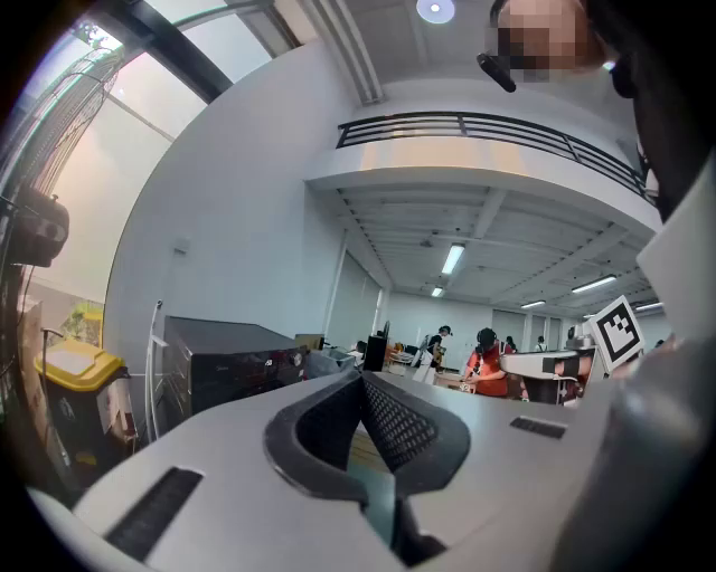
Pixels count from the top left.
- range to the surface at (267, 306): 151.9 cm
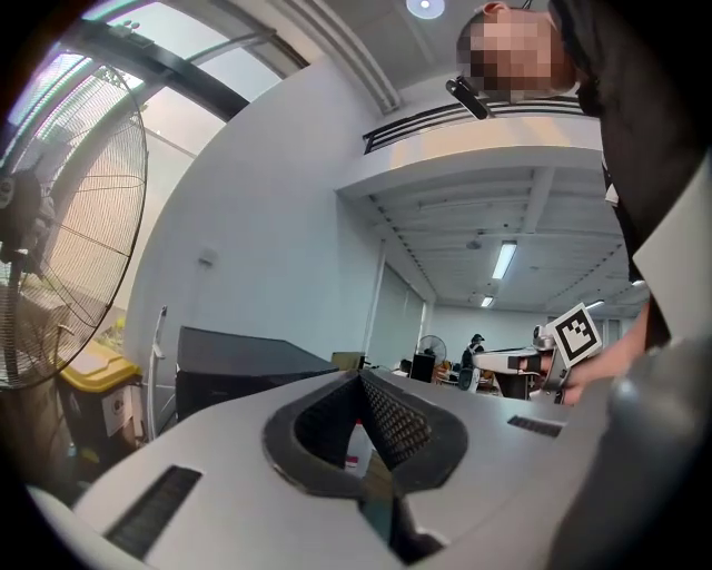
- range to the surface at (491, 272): 322.7 cm
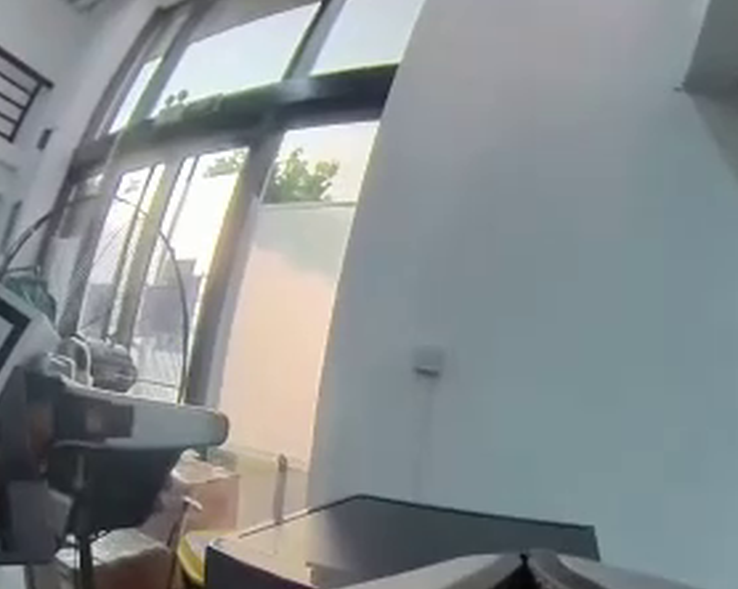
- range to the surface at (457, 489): 114.4 cm
